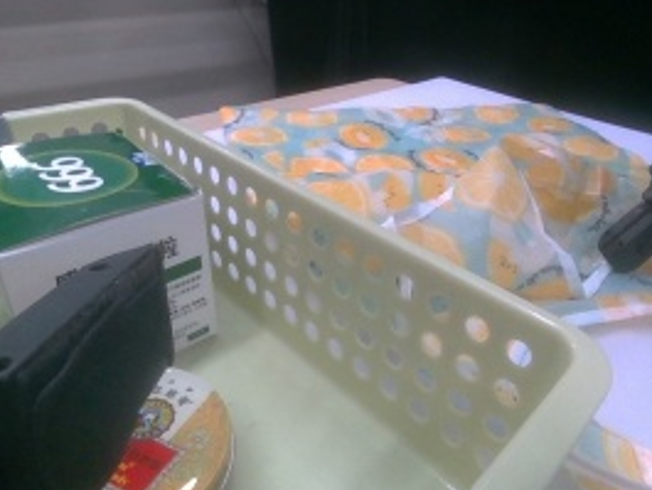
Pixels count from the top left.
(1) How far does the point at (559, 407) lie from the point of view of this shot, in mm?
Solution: About 121 millimeters from the camera.
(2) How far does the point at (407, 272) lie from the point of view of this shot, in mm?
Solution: About 182 millimeters from the camera.
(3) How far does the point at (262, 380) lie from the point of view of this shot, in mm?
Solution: About 236 millimeters from the camera.
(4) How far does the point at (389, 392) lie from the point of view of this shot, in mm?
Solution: About 205 millimeters from the camera.
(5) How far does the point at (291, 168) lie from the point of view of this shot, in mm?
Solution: About 413 millimeters from the camera.
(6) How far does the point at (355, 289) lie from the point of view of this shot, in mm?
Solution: About 204 millimeters from the camera.
